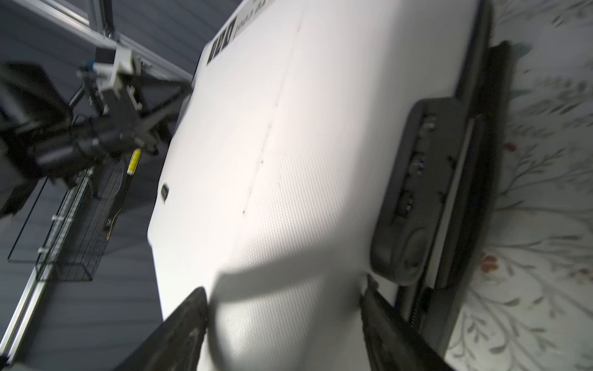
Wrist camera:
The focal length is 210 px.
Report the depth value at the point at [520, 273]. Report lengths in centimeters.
15.8 cm
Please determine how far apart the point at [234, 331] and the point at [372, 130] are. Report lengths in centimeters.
8.5 cm
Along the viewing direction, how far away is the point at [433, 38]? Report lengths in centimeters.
8.5 cm
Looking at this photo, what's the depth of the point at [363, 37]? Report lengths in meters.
0.077 m
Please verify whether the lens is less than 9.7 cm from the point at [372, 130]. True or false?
true
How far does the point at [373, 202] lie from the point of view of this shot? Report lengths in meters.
0.080 m
